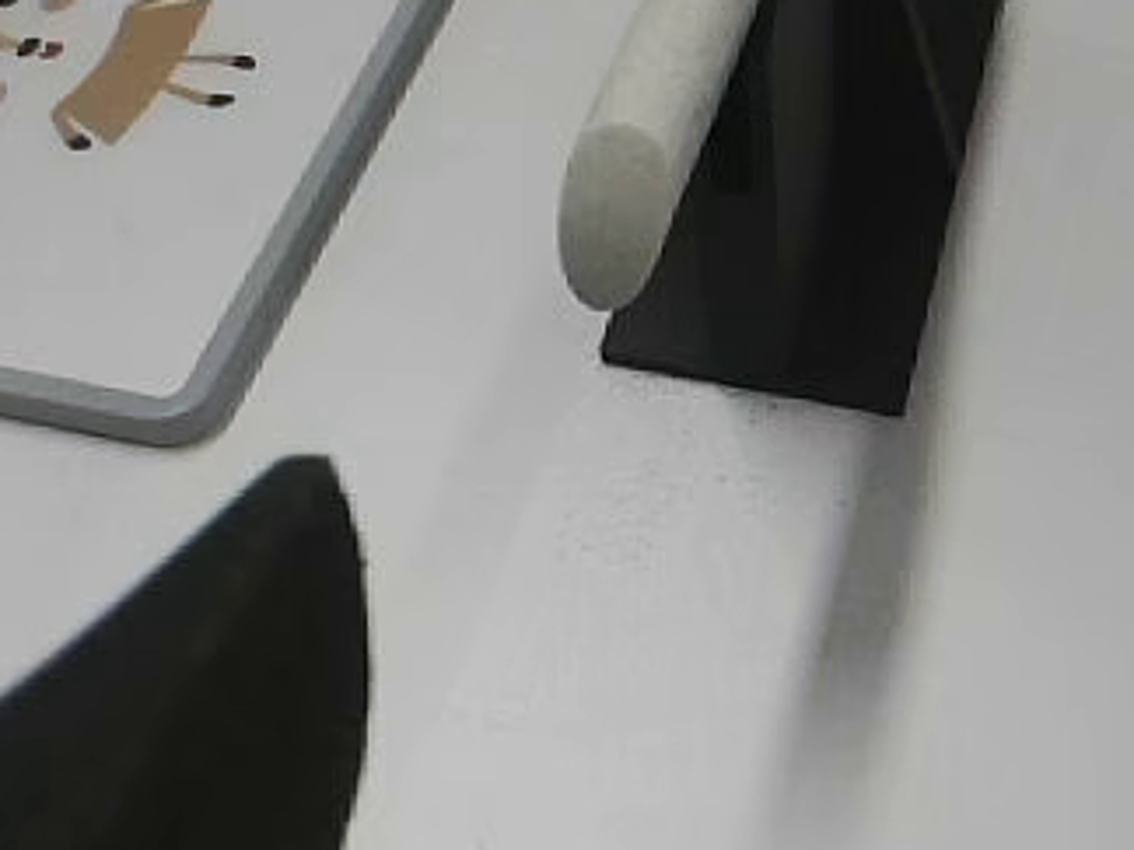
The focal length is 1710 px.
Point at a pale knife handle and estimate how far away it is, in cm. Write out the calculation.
Pixel: (642, 141)
Opposite edges: (636, 17), (733, 56)
Apparent size = √((733 - 636)² + (56 - 17)²) = 105 px
True size ≈ 1.8 cm
Depth = focal length × true size / apparent size = 1710 × 1.8 / 105 = 29.3 cm
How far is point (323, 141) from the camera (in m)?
0.477
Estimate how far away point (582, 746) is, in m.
0.371
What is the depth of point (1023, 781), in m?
0.363
